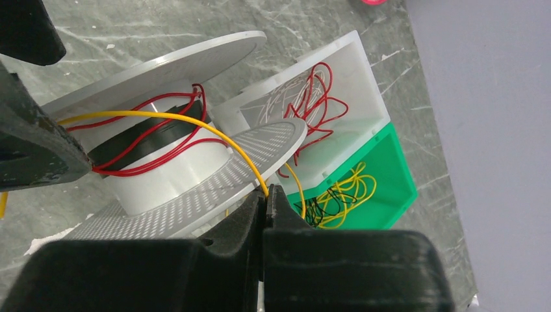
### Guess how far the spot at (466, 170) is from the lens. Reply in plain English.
From where the picture was taken, the spot at (466, 170) is about 21.5 inches away.

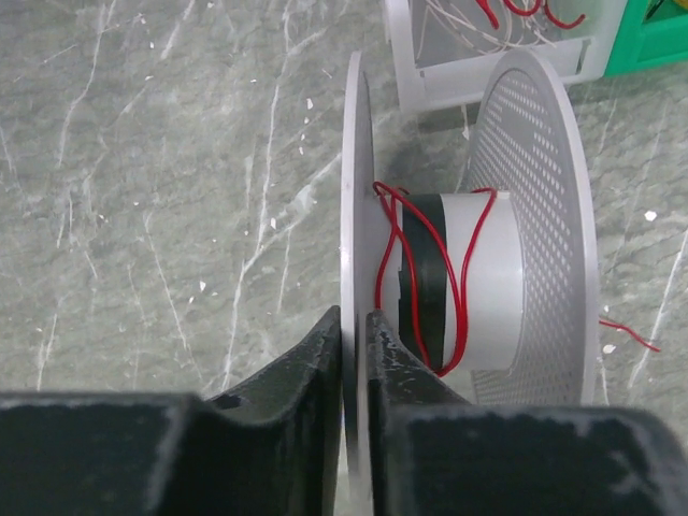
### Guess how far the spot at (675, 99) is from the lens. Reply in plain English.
From where the picture was taken, the spot at (675, 99) is about 11.2 inches away.

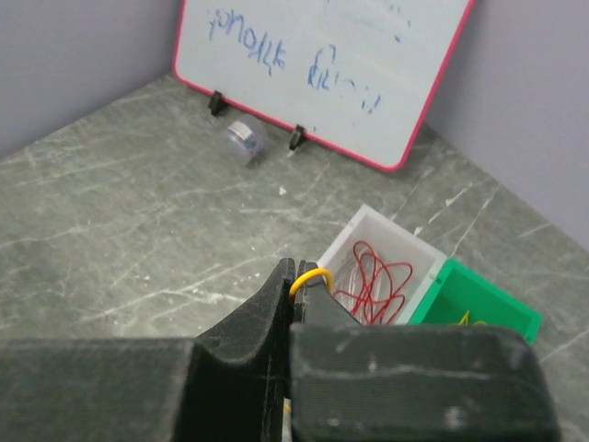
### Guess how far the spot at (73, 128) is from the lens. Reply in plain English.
From where the picture was taken, the spot at (73, 128) is about 25.9 inches away.

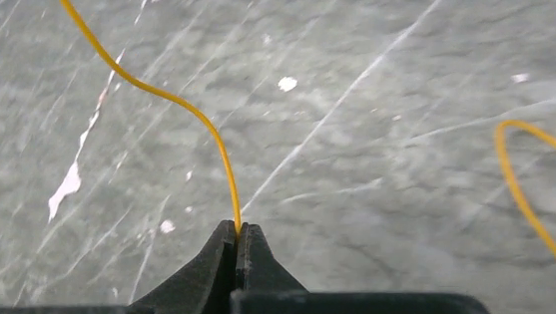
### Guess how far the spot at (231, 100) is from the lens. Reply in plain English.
From where the picture was taken, the spot at (231, 100) is about 8.9 inches away.

